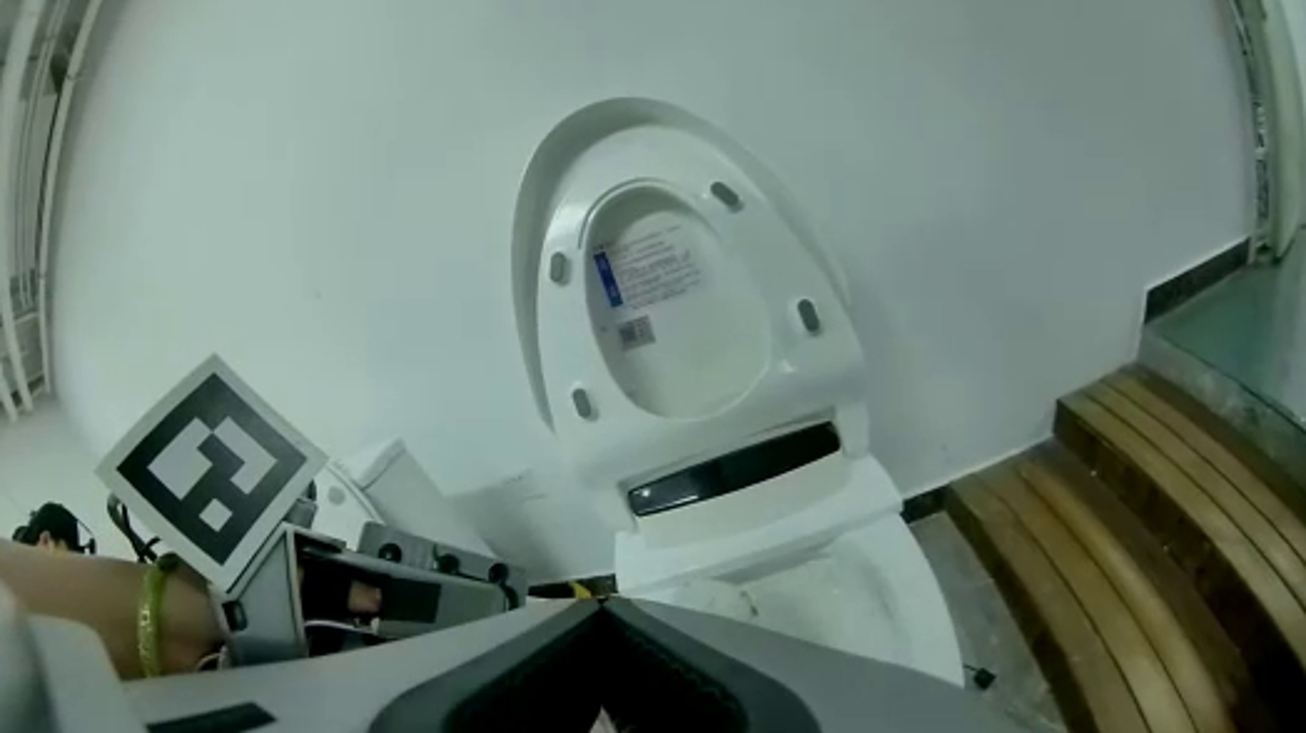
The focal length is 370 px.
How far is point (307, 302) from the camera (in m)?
0.695
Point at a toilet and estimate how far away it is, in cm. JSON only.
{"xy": [691, 350], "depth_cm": 51.7}
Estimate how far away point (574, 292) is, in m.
0.473
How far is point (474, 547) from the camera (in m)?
0.718
